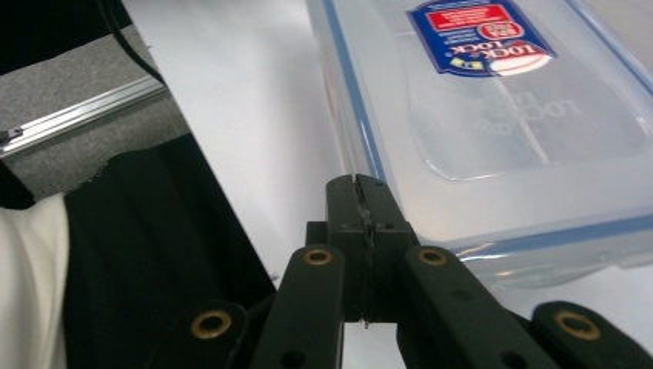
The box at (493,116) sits 8.0 inches from the camera.
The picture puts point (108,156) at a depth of 39.0 inches.
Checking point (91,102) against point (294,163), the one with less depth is point (294,163).
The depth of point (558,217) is 6.7 inches.
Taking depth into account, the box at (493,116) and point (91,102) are 49.0 inches apart.
